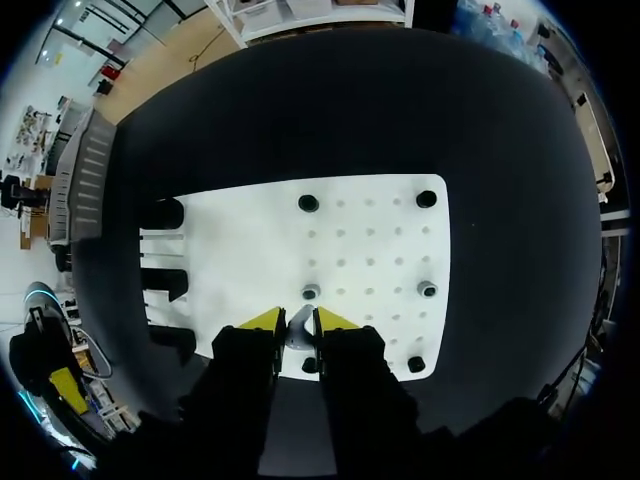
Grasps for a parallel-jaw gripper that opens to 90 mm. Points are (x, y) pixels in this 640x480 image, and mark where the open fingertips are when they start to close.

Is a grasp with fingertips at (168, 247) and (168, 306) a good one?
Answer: Yes

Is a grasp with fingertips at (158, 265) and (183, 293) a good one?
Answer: No

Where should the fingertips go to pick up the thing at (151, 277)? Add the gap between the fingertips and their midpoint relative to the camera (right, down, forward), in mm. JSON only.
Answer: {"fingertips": [[147, 260], [201, 294]], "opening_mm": 86, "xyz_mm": [-129, 40, 166]}

